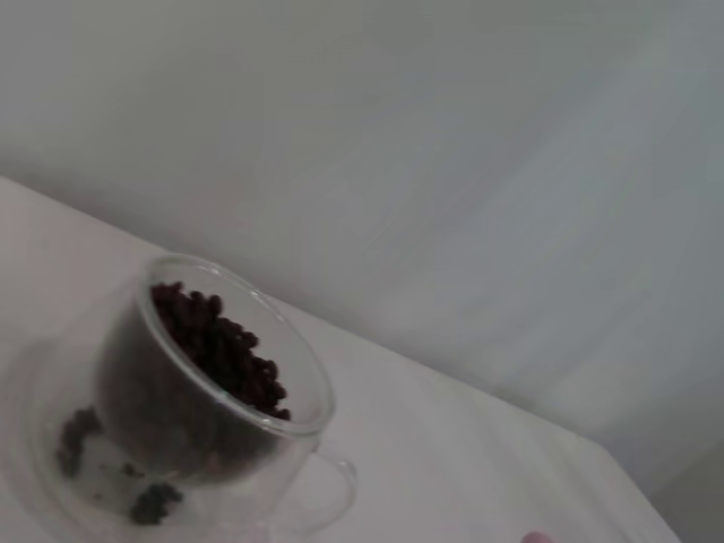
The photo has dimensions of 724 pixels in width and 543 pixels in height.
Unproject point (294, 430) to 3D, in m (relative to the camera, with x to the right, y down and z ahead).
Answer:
(-0.020, 0.053, 0.234)

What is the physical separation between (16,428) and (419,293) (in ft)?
1.287

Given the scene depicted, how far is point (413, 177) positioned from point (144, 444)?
33.2 centimetres

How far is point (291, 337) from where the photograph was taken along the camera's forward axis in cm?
29.8

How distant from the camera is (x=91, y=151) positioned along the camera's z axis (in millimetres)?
401

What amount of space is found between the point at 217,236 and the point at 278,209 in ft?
0.152

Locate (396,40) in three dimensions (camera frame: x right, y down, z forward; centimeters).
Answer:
(2.7, -14.8, 43.8)

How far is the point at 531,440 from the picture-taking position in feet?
2.349

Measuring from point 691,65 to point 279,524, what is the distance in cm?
48.0

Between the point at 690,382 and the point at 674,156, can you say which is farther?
the point at 690,382

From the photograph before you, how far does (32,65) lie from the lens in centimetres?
35.9

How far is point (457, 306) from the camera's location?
0.632 metres

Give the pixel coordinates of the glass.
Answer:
(284, 375)

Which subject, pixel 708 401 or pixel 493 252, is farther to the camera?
pixel 708 401

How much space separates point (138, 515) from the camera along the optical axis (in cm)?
25.5

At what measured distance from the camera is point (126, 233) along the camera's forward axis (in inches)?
16.79

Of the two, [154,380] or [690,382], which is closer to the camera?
[154,380]

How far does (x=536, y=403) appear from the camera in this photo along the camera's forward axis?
2.621 feet
